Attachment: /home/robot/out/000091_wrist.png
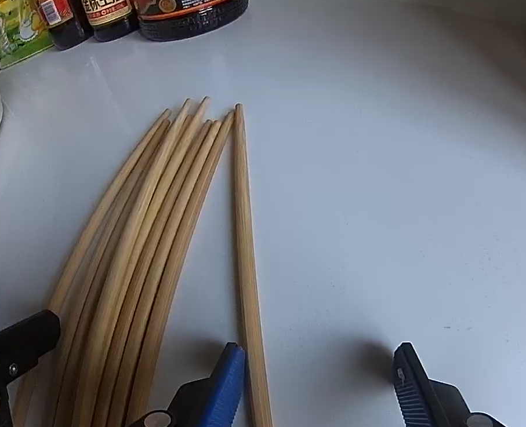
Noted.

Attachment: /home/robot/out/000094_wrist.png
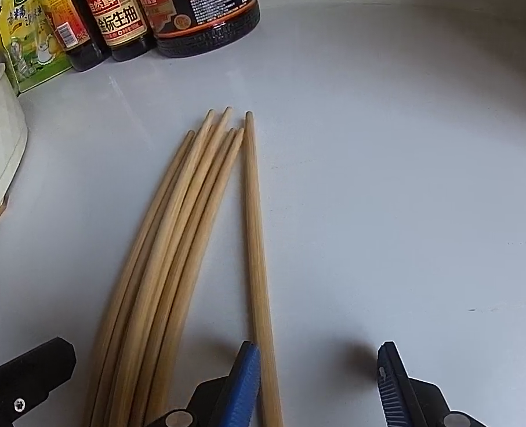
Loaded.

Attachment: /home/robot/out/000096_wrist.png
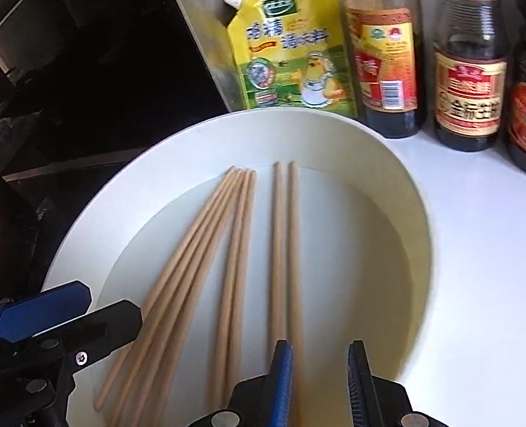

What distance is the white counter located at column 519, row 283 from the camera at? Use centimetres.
20.1
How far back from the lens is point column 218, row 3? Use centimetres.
33.6
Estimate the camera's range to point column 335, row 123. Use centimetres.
25.0
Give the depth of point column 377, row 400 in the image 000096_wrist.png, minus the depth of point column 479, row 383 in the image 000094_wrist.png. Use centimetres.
-2.2
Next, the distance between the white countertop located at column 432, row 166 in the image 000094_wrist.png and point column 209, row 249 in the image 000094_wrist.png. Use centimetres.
11.6
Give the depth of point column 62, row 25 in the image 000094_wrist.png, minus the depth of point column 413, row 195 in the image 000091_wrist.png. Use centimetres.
15.6
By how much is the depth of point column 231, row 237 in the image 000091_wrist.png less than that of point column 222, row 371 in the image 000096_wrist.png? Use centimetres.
5.6
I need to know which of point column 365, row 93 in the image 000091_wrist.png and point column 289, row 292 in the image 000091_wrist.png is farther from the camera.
point column 365, row 93 in the image 000091_wrist.png
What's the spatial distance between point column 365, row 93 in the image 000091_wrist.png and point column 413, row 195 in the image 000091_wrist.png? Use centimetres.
7.9
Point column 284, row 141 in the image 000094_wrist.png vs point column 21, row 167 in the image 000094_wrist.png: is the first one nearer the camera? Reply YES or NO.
YES
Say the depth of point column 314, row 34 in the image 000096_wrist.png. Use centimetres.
32.9
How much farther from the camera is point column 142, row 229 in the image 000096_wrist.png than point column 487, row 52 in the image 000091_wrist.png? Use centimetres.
10.8
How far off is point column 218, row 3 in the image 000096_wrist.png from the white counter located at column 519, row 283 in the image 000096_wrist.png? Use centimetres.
38.4
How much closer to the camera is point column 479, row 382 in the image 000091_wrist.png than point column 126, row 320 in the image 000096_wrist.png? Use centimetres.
3.7
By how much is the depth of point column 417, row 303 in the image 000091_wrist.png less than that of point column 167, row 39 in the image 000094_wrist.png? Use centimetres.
16.2
